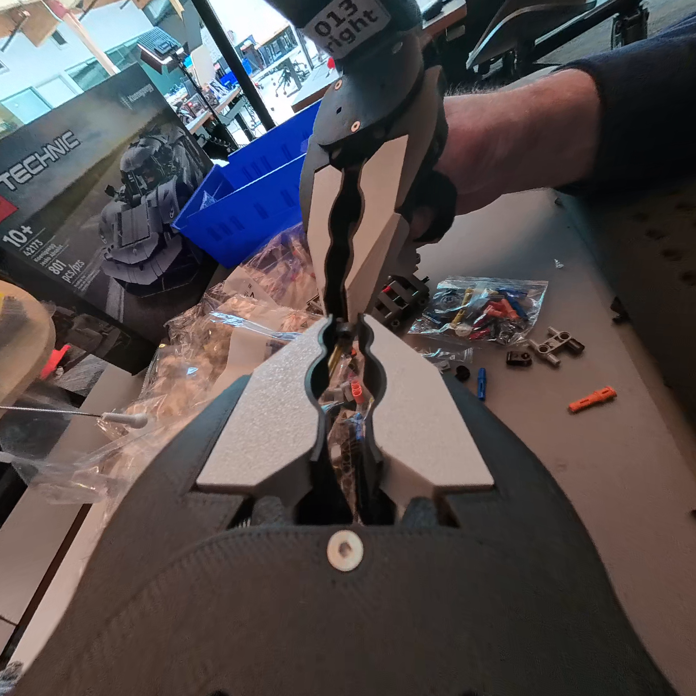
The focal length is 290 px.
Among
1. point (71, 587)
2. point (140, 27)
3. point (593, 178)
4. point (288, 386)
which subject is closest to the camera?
point (288, 386)

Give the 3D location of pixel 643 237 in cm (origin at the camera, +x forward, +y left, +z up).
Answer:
(19.4, -19.7, 7.4)

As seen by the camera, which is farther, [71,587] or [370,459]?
[71,587]

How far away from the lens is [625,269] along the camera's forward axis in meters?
0.193

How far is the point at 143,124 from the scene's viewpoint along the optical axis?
0.449m

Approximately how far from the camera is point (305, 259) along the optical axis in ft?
1.147

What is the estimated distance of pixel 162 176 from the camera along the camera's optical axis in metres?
0.468

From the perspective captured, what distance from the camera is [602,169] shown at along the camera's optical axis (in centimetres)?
20.7

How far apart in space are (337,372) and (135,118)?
0.511 m

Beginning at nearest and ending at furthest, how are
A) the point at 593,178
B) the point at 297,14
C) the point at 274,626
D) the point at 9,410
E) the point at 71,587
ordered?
the point at 274,626 < the point at 297,14 < the point at 9,410 < the point at 593,178 < the point at 71,587

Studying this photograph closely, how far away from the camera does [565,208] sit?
0.262 m

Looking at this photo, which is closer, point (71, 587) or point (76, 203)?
point (71, 587)

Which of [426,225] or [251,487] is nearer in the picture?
[251,487]

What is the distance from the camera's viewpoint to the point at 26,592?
0.955 feet

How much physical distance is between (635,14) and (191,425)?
0.565 metres

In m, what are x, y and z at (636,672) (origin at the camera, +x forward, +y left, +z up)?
(0.040, -0.040, -0.045)

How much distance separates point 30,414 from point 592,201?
41.5 cm

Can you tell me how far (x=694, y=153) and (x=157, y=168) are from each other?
0.613m

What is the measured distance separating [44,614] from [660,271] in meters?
0.546

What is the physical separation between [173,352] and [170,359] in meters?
0.012

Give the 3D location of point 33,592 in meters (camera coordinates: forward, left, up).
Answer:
(0.287, 0.309, -0.240)

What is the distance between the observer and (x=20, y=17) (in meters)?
4.441

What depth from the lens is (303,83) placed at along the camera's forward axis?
4567 millimetres
